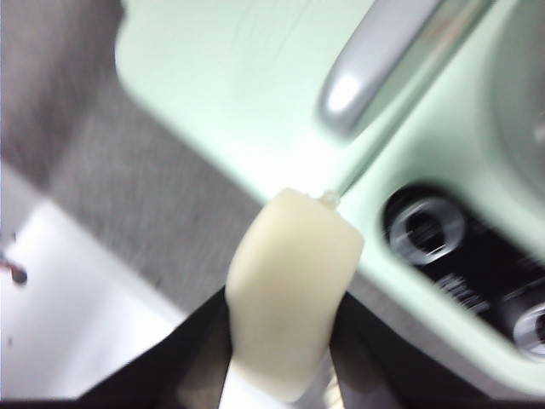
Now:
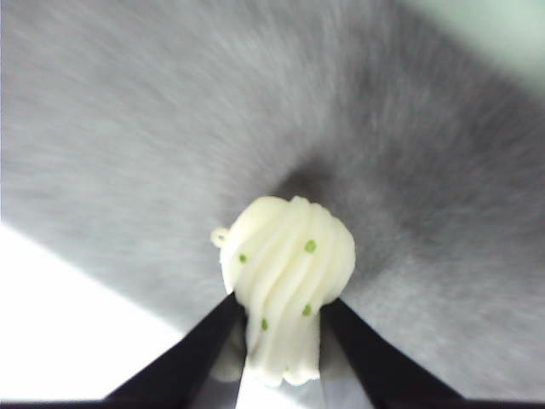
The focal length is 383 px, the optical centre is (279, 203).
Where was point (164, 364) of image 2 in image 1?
on the gripper
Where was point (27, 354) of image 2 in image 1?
out of view
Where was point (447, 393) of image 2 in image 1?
on the gripper
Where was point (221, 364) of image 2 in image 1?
on the gripper
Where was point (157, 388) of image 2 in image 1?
on the gripper
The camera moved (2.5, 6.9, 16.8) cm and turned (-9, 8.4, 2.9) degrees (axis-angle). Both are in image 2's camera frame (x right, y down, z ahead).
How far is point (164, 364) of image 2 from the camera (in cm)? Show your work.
In image 1: it moves with the camera, so can't triangulate
Depth by eye ~ 7.7 cm
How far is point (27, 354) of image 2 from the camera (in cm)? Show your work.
In image 1: out of view, so can't triangulate
Depth by eye ~ 18.2 cm
